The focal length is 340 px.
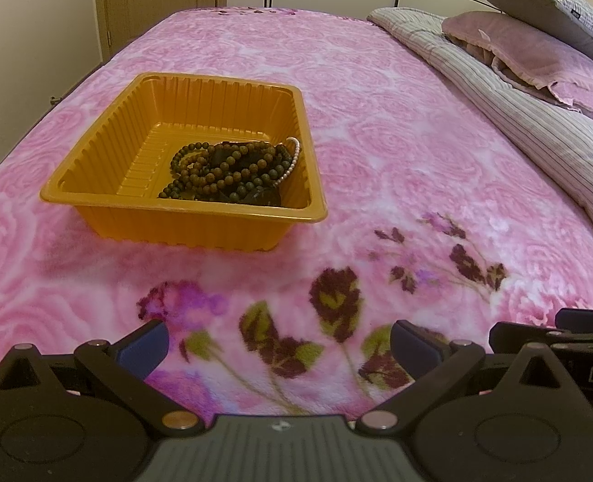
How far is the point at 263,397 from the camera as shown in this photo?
183mm

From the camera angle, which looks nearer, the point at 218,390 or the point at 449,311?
the point at 218,390

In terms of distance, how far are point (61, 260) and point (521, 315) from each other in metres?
0.392

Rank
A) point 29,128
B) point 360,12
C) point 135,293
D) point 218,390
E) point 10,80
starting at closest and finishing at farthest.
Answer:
point 218,390 < point 135,293 < point 10,80 < point 29,128 < point 360,12

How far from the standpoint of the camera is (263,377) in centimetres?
19.1

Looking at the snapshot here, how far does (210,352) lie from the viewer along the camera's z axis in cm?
19.7

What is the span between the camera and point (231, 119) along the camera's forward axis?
0.401 m

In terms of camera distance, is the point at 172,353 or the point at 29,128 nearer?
the point at 172,353

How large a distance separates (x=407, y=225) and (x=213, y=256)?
18.7 centimetres

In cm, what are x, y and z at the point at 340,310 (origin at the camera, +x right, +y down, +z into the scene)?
(3.1, 4.9, 23.4)

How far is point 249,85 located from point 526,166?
1.559 ft

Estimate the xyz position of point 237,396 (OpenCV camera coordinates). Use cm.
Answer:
(-3.3, 9.0, 18.1)

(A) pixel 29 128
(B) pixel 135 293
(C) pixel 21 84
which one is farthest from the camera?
(A) pixel 29 128

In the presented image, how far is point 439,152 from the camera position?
18.24 inches

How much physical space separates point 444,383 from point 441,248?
25.1cm

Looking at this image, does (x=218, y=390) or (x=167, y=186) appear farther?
(x=167, y=186)

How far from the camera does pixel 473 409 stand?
0.057 meters

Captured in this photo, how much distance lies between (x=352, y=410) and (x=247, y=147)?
0.735 ft

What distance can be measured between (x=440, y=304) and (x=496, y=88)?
1.832 feet

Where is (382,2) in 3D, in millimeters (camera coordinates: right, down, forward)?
(595, -1597, 1815)

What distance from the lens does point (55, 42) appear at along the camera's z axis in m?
1.252

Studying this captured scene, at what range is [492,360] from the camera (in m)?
0.083

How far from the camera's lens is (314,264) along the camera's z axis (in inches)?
10.37
